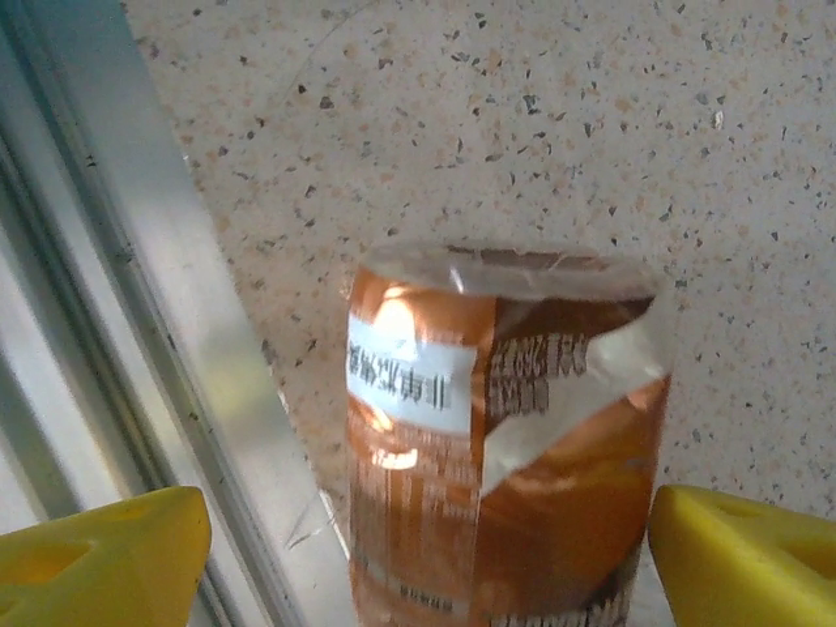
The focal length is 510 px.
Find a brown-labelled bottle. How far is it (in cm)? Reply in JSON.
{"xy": [498, 430], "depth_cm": 7.6}
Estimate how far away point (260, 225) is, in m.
0.123
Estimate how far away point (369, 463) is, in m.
0.086
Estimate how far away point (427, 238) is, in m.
0.132
